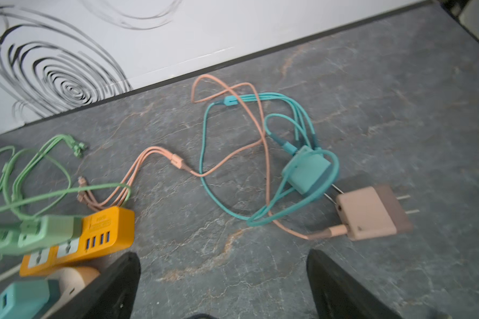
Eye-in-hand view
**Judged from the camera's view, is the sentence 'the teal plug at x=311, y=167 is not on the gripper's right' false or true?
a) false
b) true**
a

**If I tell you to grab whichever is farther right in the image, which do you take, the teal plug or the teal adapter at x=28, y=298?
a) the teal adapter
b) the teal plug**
b

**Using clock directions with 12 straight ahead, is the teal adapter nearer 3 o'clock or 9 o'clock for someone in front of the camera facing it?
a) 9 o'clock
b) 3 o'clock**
b

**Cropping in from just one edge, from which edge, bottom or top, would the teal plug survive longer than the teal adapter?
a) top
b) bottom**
b

